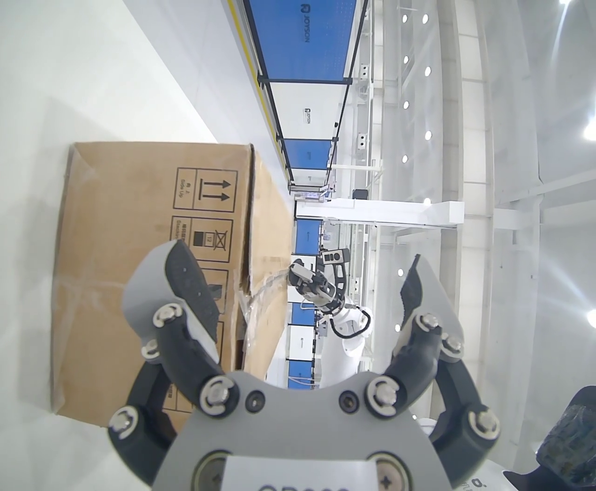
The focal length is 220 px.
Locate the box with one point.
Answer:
(138, 257)

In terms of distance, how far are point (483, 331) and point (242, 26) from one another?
772.8 cm

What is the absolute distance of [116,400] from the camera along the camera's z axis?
15.5 centimetres

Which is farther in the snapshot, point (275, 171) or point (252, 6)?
point (275, 171)

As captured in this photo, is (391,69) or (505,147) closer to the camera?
(505,147)

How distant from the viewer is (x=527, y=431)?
3.735 m

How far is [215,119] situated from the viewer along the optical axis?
1.725 meters

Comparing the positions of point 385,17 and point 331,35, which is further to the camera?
point 385,17

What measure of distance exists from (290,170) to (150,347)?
5886mm

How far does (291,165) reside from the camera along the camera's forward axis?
5305 mm

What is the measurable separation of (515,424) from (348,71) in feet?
23.423

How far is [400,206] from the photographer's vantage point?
6937 mm

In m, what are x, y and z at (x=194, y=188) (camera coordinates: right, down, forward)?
(-0.078, -0.041, 0.157)

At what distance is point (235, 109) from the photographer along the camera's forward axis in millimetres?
2091

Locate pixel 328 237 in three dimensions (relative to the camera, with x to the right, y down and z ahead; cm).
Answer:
(92.4, -31.9, 823.0)

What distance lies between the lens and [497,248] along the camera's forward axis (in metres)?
5.380

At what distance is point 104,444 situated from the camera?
204 mm

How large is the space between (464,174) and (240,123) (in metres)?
6.015
